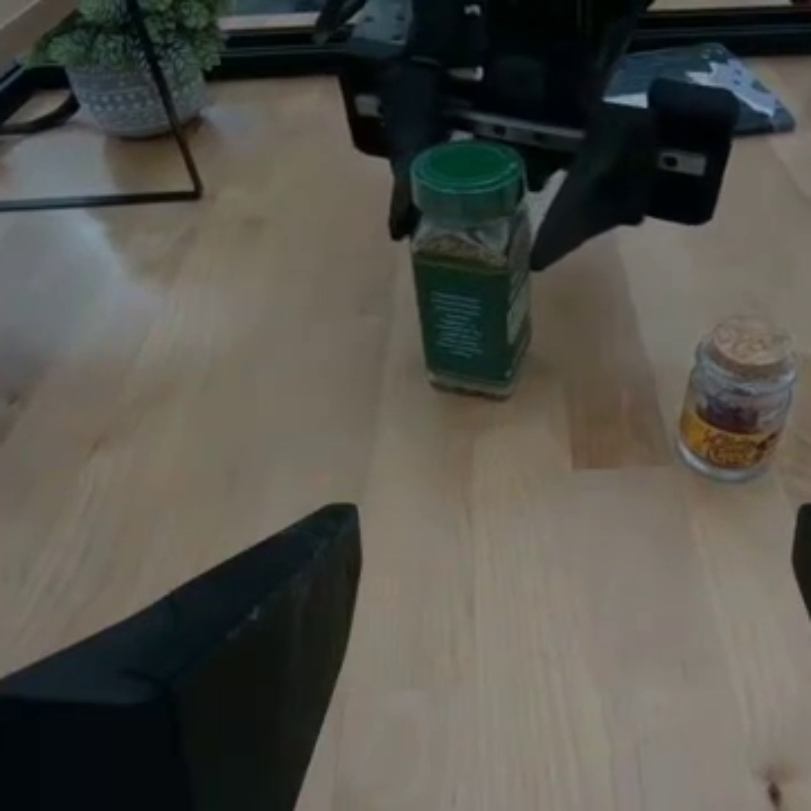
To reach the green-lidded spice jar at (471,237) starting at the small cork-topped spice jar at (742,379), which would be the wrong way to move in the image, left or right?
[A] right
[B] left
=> A
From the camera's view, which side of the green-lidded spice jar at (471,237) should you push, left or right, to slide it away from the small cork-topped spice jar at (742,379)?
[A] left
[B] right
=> B
